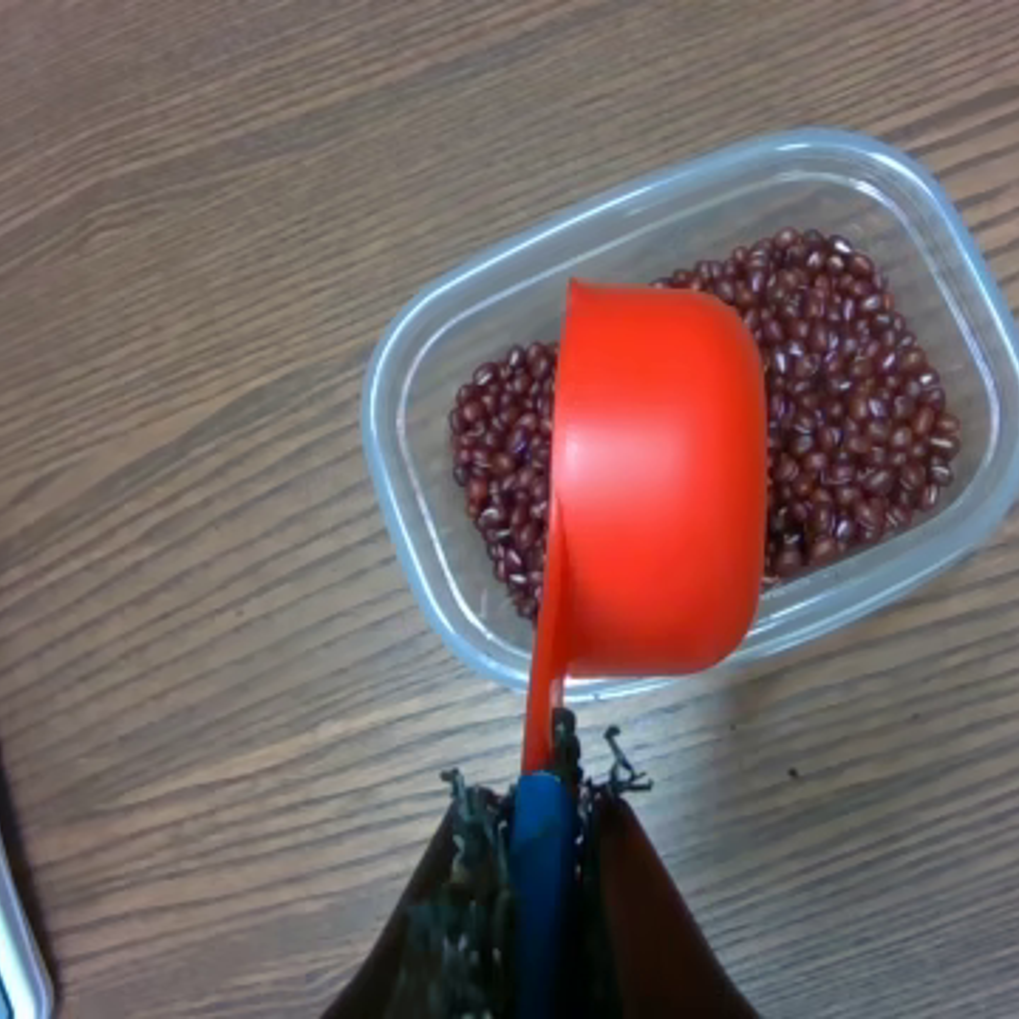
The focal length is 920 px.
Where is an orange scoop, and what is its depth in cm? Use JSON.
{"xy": [655, 522], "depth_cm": 10.4}
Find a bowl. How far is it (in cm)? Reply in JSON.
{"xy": [819, 179], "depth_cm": 23.4}
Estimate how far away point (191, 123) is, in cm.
34.3
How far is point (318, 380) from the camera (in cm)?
32.0
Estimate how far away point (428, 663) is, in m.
0.300
